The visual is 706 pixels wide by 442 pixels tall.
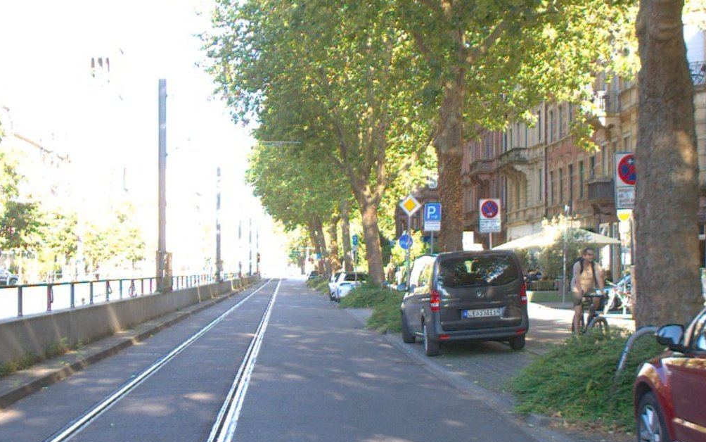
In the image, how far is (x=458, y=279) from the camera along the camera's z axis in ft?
69.2

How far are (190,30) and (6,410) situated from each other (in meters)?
33.3

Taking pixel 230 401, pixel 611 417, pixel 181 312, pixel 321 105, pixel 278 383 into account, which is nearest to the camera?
pixel 611 417

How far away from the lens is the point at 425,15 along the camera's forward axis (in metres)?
24.8

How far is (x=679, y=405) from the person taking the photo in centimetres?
825

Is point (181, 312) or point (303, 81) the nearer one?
point (181, 312)

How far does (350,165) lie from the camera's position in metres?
49.3

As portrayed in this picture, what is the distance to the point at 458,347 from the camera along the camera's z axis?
21333 millimetres

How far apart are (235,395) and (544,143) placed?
186ft

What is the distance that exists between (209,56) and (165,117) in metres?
10.3

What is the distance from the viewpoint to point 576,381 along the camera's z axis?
11879 mm

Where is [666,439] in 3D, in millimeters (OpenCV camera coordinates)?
(2344, 1560, 8594)

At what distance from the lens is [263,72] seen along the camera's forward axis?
150 feet

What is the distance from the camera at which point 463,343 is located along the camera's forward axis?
20.9 meters

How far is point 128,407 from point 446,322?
8.06 meters

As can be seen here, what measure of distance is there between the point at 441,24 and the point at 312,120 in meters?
20.2

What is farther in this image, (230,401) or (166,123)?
(166,123)

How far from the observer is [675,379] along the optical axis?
8.46 metres

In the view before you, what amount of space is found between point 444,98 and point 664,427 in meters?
20.9

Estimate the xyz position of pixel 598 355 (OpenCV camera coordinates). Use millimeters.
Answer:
(2750, 1452, 12920)

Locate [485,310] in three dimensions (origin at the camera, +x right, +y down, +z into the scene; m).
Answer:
(2.43, 1.58, 21.00)

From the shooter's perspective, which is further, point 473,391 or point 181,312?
point 181,312

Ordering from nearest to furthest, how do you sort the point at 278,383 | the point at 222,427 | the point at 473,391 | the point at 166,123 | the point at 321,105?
the point at 222,427 < the point at 473,391 < the point at 278,383 < the point at 166,123 < the point at 321,105
